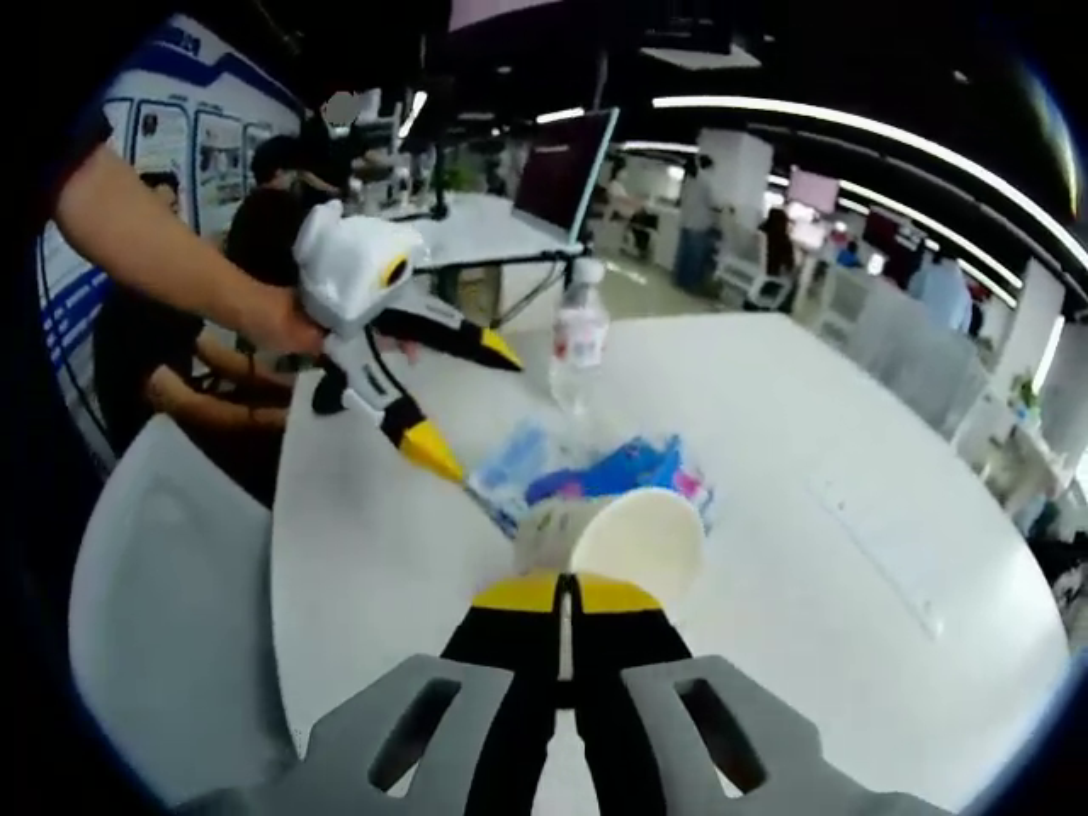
Query: How much jaw opening does the plastic bottle at column 583, row 322 require?
A) 56 mm
B) 111 mm
C) 434 mm
D) 220 mm
Result: A
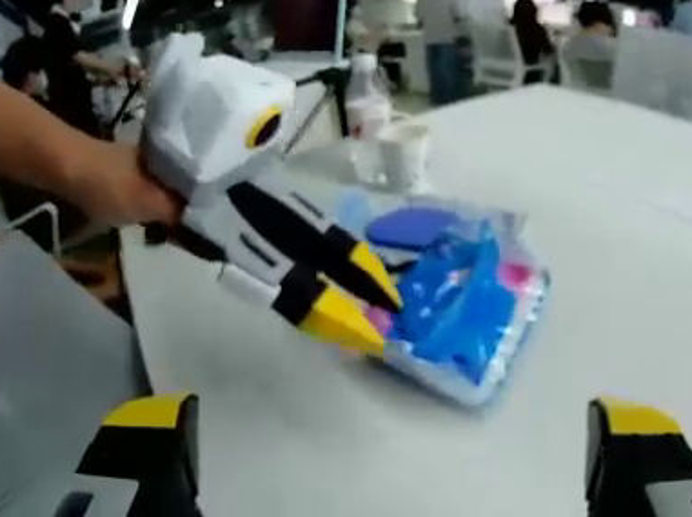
Query: How much jaw opening does the cup at column 402, row 144 require?
A) 108 mm
B) 57 mm
C) 16 mm
D) 30 mm
Result: B
